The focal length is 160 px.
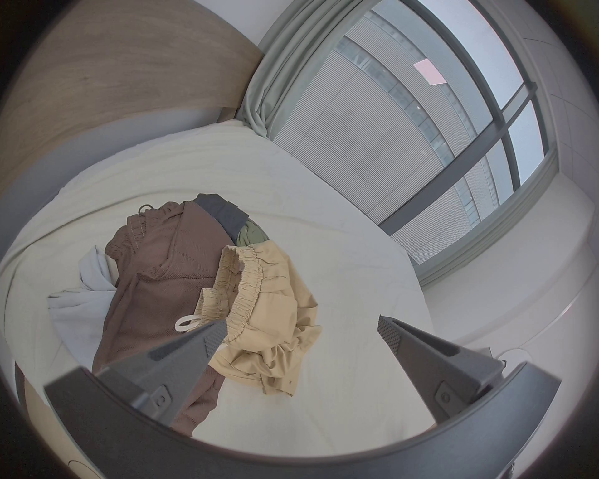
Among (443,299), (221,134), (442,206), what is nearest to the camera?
(221,134)

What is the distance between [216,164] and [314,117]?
33.48 inches

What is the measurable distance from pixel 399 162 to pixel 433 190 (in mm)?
408

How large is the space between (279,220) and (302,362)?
0.414m

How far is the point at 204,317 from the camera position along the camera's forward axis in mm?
213

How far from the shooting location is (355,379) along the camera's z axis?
341 mm

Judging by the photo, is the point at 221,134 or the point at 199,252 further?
the point at 221,134

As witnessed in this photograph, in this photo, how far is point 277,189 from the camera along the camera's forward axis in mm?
648

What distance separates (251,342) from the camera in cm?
18.6

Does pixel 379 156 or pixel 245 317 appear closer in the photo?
pixel 245 317

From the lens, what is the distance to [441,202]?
3.819 feet

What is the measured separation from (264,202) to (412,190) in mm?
1384

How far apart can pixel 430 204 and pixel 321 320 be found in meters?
1.478

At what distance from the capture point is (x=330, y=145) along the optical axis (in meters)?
1.097

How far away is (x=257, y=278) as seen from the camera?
218mm

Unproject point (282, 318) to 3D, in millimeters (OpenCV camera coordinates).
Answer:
(-23, 108, 207)

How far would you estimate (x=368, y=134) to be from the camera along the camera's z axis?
1.003 meters

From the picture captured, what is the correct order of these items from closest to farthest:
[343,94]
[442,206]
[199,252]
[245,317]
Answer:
1. [245,317]
2. [199,252]
3. [343,94]
4. [442,206]

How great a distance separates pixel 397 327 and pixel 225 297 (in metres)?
0.263

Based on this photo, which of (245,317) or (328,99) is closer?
(245,317)

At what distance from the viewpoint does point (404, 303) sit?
0.781 m

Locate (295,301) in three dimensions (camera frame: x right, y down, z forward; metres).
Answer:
(-0.005, 0.094, 0.237)

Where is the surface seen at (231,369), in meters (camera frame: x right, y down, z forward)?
(-0.112, 0.215, 0.213)
